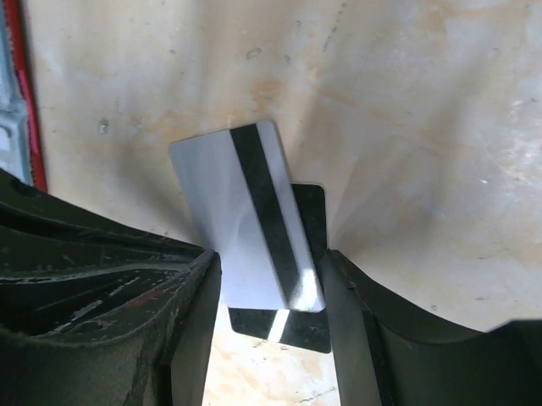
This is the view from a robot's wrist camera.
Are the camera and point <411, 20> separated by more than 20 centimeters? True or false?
False.
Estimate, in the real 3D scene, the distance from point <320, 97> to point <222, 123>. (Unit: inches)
1.6 inches.
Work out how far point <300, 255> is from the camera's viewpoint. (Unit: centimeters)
15.6 centimeters.
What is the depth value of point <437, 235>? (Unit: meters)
0.129 meters.
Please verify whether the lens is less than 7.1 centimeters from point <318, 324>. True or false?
False.
